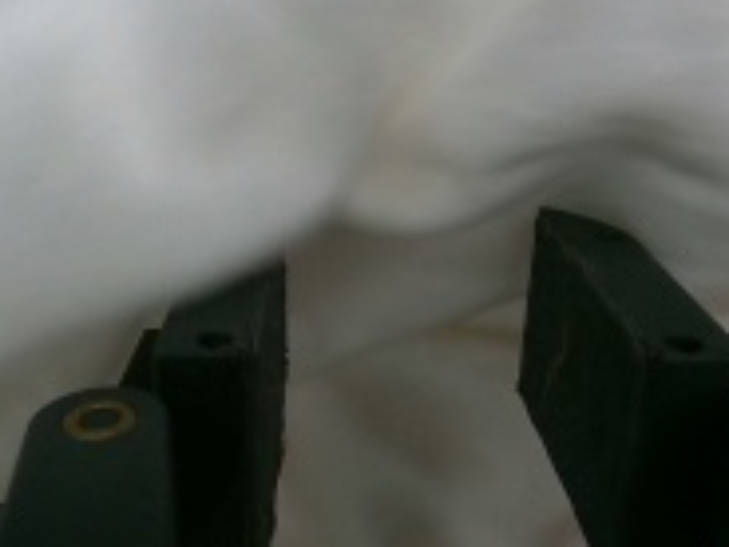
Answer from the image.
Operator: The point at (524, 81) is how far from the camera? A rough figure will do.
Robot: 11 centimetres
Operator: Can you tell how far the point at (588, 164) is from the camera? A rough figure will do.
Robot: 12 centimetres
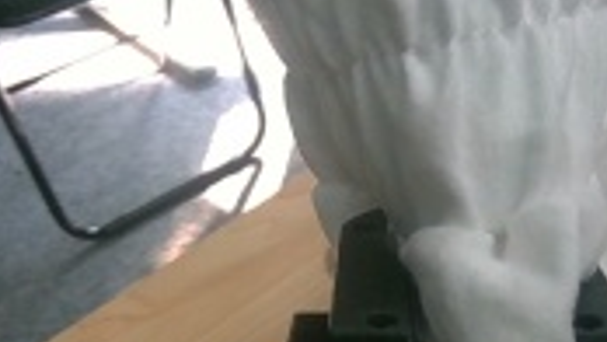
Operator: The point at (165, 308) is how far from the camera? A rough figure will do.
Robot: 42 centimetres
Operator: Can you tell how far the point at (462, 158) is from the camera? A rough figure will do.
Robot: 8 centimetres
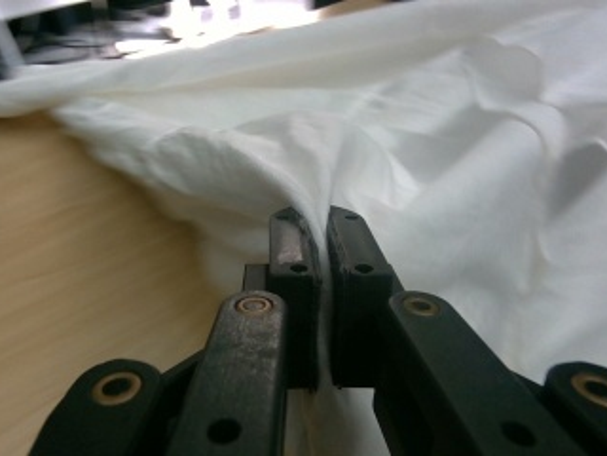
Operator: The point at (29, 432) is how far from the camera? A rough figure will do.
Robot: 21 centimetres
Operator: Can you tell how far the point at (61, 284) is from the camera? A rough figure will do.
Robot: 28 centimetres
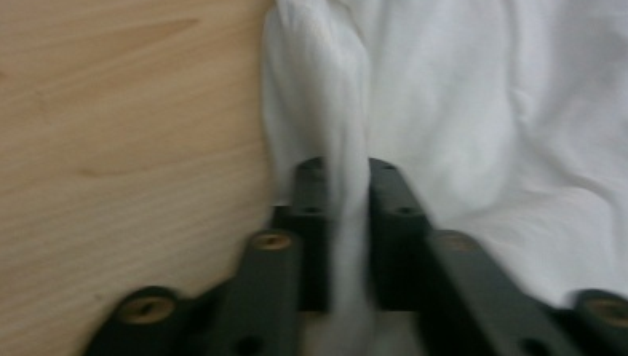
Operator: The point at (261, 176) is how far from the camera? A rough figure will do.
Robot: 11 centimetres
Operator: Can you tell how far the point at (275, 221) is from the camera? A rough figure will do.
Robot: 8 centimetres
